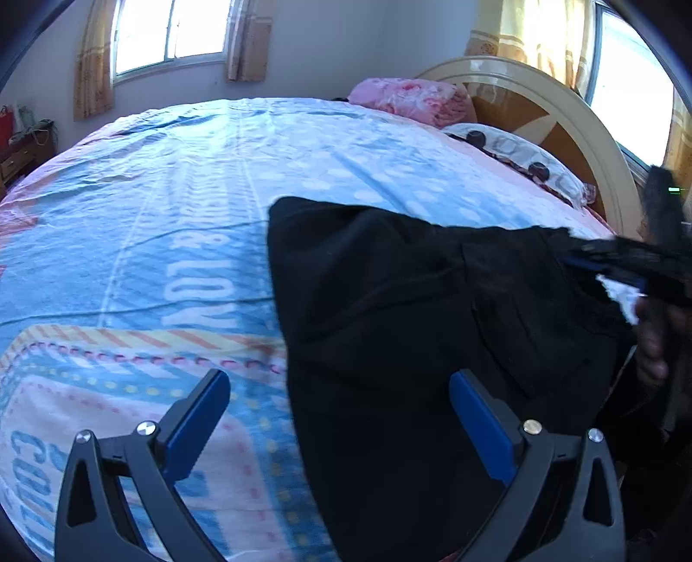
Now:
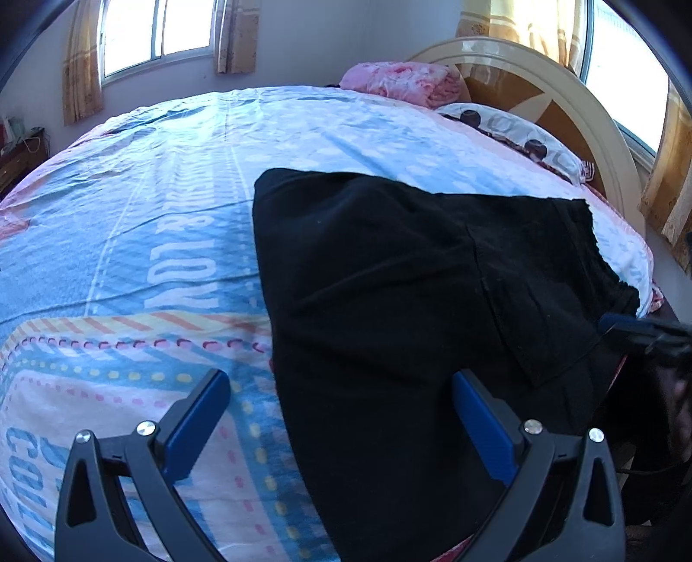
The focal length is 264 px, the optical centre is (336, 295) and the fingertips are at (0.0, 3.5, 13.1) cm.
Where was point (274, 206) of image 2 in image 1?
[288, 234]
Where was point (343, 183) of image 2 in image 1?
[351, 215]
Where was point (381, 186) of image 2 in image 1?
[385, 218]
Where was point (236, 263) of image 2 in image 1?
[253, 285]
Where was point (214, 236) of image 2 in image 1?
[230, 256]
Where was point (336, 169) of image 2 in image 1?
[347, 196]
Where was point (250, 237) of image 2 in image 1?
[265, 260]
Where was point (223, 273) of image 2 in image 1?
[240, 294]
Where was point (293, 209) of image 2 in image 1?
[305, 239]
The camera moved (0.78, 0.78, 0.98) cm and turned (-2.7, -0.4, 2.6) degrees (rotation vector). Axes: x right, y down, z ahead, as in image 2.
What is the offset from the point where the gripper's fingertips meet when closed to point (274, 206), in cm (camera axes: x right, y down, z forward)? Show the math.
Same point in image 1: (288, 234)
Lens distortion: too large to triangulate
Depth ≈ 14.1 cm
Right of the camera ≈ -3.5 cm
Down from the camera ≈ -5.0 cm
From the fingertips = (right, down, depth) − fingertips = (-3.5, -5.0, 14.1) − (0.0, 3.5, 13.1) = (-3.5, -8.5, 1.0) cm
Between the fingers? no
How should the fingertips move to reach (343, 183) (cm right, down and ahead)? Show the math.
Same point in image 1: (351, 215)
Lens distortion: too large to triangulate
Depth ≈ 14.5 cm
Right of the camera ≈ 0.4 cm
Down from the camera ≈ -6.6 cm
From the fingertips = (right, down, depth) − fingertips = (0.4, -6.6, 14.5) − (0.0, 3.5, 13.1) = (0.4, -10.1, 1.4) cm
Between the fingers? no
